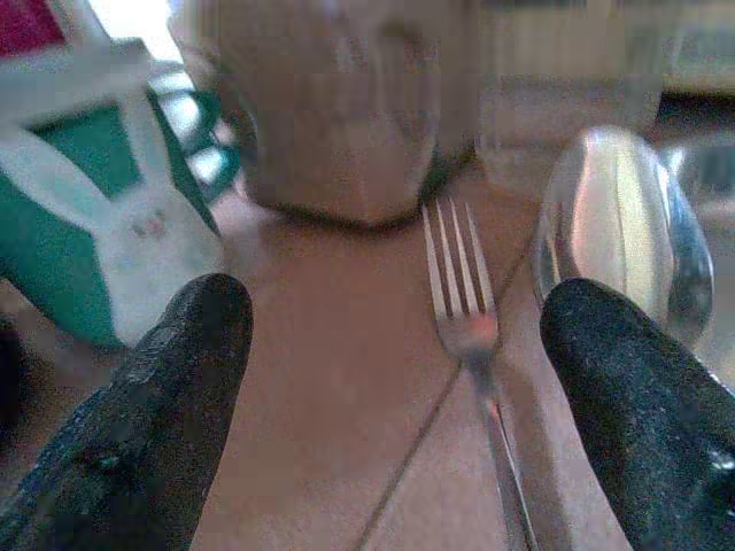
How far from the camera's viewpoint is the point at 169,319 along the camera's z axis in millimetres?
78

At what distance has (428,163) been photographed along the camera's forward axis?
8.20 inches

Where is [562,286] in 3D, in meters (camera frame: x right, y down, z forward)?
(0.040, 0.002, 0.097)

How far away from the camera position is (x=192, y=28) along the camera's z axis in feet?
0.611

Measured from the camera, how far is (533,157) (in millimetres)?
230

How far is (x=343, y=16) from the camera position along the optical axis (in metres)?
0.158

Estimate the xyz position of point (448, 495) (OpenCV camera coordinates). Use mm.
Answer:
(22, 63, 133)

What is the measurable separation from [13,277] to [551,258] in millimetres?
179

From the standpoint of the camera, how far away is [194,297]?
8.4 cm

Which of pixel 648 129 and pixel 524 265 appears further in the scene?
pixel 648 129

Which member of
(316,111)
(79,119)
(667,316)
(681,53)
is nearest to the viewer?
(667,316)

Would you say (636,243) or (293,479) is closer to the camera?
(636,243)

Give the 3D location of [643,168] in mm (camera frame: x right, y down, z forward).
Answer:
(70, -28, 119)

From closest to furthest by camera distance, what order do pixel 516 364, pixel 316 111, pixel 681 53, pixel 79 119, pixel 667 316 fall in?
pixel 667 316 < pixel 79 119 < pixel 516 364 < pixel 316 111 < pixel 681 53

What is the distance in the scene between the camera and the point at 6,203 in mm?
138

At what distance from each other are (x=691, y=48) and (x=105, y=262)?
0.878 ft

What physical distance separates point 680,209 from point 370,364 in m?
0.109

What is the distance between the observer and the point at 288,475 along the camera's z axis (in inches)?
5.82

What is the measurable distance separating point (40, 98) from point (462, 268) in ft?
0.517

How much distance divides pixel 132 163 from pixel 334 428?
0.367 ft

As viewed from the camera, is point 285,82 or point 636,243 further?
point 285,82

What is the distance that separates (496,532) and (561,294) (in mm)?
70

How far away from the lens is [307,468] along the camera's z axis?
0.148 meters
